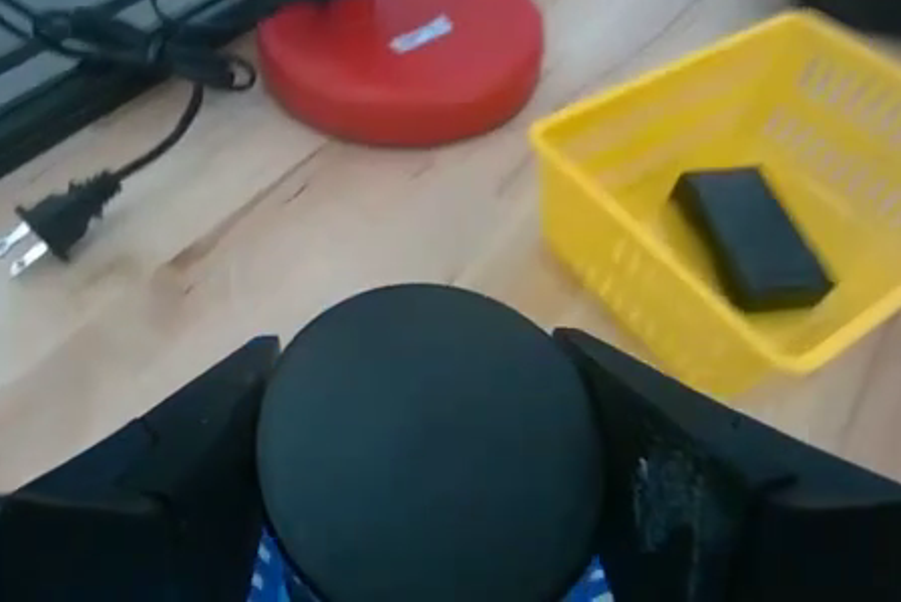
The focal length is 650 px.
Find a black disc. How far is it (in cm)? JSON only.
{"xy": [431, 482], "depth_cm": 7.7}
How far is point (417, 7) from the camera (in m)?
0.333
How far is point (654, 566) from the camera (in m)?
0.074
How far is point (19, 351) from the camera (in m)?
0.243
